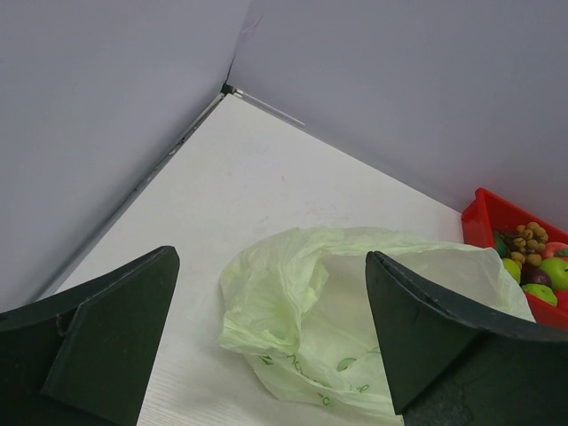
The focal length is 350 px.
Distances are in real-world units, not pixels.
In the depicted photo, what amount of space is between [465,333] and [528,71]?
0.775 metres

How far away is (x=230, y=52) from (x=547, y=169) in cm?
73.8

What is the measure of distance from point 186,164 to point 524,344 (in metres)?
0.602

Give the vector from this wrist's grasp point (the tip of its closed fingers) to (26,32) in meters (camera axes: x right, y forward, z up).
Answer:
(-0.165, 0.080, 0.140)

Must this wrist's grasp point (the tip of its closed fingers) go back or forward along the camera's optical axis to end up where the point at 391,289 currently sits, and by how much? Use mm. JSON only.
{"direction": "back", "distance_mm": 35}

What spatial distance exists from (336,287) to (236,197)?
22.6 centimetres

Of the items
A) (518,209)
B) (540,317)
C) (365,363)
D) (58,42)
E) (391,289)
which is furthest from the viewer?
(518,209)

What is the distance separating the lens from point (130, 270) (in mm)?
113

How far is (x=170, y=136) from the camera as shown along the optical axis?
2.052 feet

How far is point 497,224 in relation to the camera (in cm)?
83.6

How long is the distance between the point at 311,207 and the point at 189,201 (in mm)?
229

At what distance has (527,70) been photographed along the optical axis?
64.4cm

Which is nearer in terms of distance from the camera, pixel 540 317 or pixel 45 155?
pixel 45 155

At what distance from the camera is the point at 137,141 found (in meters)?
0.493

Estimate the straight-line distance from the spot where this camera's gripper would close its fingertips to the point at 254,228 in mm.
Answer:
428

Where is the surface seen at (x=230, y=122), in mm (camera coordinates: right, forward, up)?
(-109, 731, 197)

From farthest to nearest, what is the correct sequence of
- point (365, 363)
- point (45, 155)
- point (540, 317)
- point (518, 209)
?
point (518, 209)
point (540, 317)
point (365, 363)
point (45, 155)

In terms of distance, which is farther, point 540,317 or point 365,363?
point 540,317

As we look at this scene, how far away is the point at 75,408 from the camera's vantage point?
8.0 cm

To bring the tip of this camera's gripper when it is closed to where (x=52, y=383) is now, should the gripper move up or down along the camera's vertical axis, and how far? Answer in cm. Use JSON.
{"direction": "down", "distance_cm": 1.7}

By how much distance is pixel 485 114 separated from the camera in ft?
2.355

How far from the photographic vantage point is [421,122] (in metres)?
0.767

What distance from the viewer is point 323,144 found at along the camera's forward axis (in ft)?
2.672

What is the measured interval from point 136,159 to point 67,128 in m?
0.198

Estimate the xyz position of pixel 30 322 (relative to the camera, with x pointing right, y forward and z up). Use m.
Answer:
(-0.051, 0.070, -0.022)

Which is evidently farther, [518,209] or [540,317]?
[518,209]

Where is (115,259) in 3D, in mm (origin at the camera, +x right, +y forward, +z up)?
(-217, 454, -55)
